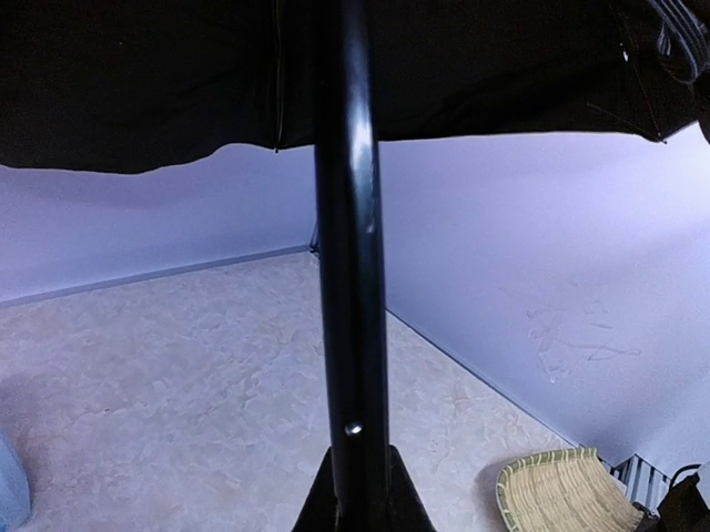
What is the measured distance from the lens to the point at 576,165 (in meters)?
0.490

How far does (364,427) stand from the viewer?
0.050 metres

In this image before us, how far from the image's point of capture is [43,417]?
283 mm

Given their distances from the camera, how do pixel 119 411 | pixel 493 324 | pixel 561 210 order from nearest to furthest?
pixel 119 411
pixel 561 210
pixel 493 324

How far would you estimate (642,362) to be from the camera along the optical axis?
1.507ft

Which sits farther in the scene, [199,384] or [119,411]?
[199,384]

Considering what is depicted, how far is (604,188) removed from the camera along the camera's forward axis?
0.469 metres

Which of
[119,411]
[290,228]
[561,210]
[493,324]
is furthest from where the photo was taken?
[290,228]

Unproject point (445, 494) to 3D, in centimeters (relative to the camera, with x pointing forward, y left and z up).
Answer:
(36.1, -9.5, -24.3)

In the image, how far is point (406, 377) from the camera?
20.59 inches

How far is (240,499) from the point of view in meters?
0.299

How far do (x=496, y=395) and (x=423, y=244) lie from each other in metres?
0.291

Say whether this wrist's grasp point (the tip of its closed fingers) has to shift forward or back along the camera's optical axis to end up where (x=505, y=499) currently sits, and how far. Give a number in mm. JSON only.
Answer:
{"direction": "forward", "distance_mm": 238}

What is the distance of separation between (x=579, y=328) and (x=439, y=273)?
0.260 metres

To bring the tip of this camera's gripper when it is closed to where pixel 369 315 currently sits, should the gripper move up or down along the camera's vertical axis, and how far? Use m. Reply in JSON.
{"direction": "up", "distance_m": 0.045}

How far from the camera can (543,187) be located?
530 millimetres

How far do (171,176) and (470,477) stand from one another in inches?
22.21

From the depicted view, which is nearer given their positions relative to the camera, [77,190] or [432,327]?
[77,190]

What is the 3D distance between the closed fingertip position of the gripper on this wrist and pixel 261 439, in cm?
31.6

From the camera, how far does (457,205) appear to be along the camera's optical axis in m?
0.633

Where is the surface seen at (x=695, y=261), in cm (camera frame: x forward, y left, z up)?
(39.3, -46.1, 0.8)

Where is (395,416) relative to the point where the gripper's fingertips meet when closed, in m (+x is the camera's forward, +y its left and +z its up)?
(0.357, -0.047, -0.131)

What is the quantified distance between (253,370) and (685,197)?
60.8 cm

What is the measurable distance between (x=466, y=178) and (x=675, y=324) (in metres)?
0.400

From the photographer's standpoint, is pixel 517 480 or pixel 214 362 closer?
pixel 517 480

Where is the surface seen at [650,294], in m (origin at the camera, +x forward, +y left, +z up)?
(0.444, -0.416, -0.039)

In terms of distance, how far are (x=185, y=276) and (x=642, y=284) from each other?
682 mm
